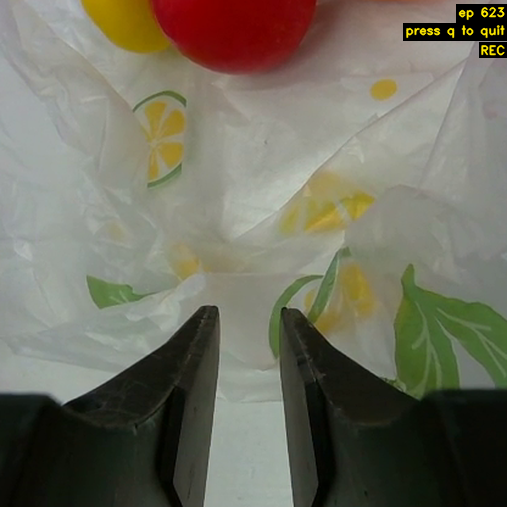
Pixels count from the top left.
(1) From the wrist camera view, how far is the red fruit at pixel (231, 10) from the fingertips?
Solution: I estimate 137 mm.
